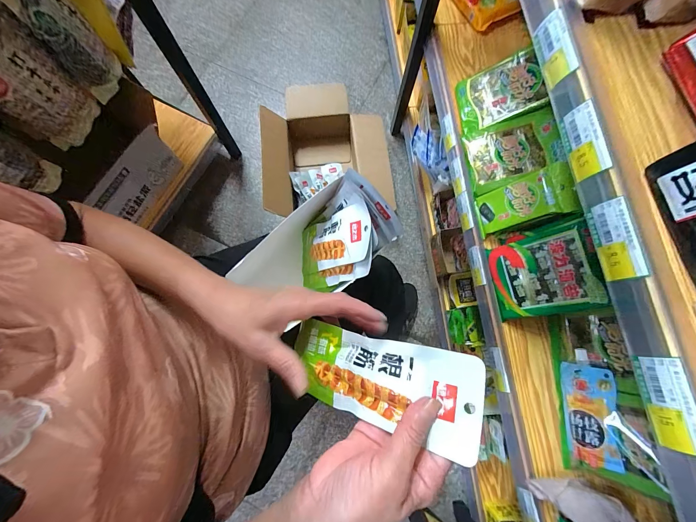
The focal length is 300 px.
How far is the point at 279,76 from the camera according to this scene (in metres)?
1.171

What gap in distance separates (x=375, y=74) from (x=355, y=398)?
1.256 m

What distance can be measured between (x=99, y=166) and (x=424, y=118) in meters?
0.905

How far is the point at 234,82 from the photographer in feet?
3.721

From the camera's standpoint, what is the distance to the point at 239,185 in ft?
3.428

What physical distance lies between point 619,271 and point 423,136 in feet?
2.203

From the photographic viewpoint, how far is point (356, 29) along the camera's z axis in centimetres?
128.1

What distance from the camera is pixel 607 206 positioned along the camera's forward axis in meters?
0.302

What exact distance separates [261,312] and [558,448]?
1.871 ft

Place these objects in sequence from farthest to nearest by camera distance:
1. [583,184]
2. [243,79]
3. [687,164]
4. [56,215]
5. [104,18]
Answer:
[243,79] → [104,18] → [583,184] → [56,215] → [687,164]

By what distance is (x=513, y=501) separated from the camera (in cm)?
71.5

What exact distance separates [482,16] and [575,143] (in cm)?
60.3

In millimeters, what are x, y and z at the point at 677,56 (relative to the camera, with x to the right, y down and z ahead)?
(341, -211, 306)

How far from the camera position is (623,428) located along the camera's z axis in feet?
1.443

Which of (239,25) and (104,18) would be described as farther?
(239,25)

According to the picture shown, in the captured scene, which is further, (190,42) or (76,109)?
(190,42)

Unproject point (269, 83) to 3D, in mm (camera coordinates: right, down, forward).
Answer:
(-304, -690, 1150)

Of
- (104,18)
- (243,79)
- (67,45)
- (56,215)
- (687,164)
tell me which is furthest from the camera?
(243,79)

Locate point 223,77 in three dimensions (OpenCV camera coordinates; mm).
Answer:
(-475, -700, 1131)

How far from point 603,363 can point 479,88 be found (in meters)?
0.566

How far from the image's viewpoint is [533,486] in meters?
0.471

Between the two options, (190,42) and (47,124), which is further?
(190,42)

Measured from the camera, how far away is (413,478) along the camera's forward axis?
20.6cm
